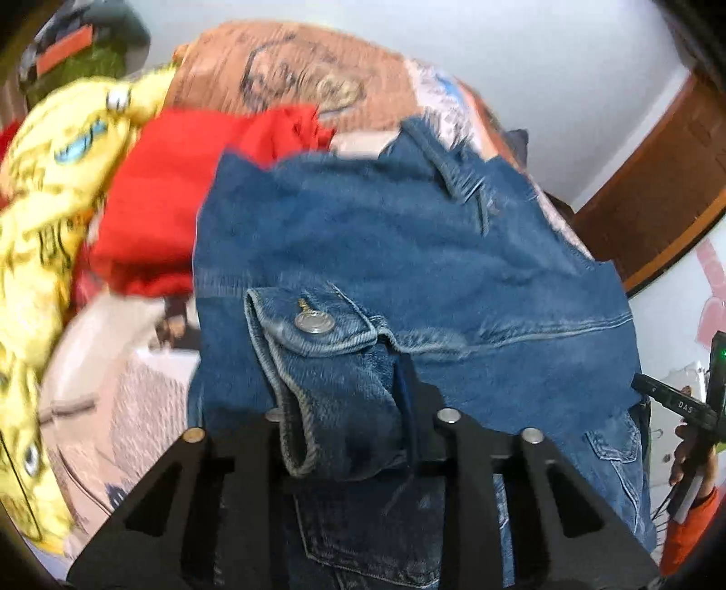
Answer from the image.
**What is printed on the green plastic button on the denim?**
The button is silvery metal, not green plastic.

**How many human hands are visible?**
One, at the right edge.

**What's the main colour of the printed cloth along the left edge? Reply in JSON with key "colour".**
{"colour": "yellow"}

**The red garment at 173,200 is how far from the camera? Report lengths in cm.**
The camera sees the red garment at 173,200 at a depth of 17.5 centimeters.

